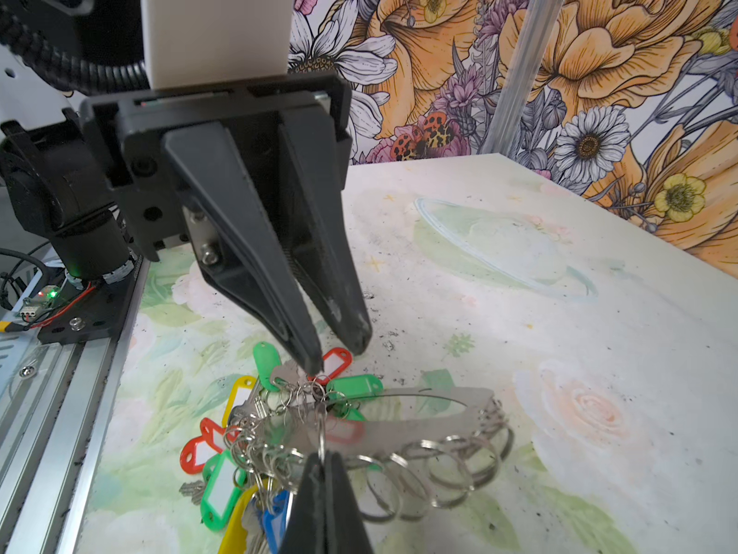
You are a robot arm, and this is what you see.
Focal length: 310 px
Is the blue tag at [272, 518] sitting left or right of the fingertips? left
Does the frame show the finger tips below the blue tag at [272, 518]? No.
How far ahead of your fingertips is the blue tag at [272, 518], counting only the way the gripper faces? 2.8 cm along the approach axis.
